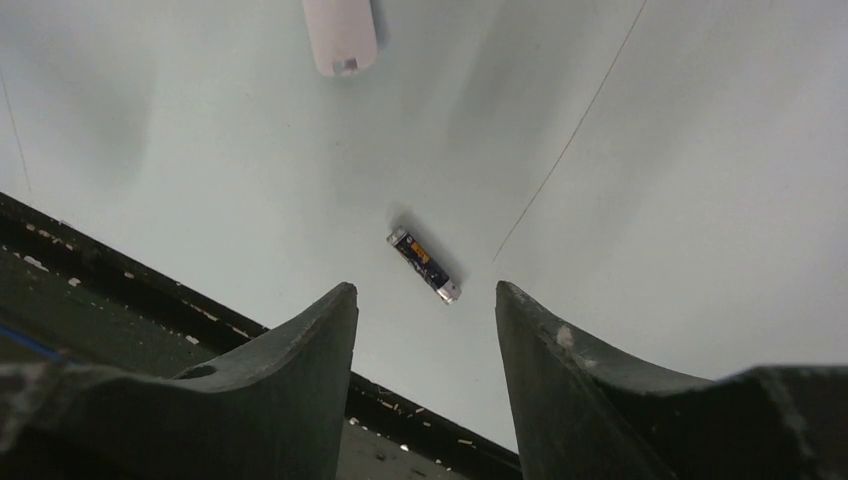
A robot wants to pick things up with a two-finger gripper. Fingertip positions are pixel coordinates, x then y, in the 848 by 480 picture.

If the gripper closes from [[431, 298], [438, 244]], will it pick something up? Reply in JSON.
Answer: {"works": false, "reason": "slips"}

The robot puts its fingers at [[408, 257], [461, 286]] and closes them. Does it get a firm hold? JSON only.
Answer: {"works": false, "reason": "finger_hits_object"}

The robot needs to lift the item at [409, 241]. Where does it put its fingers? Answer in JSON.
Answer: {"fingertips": [[404, 282], [452, 243]]}

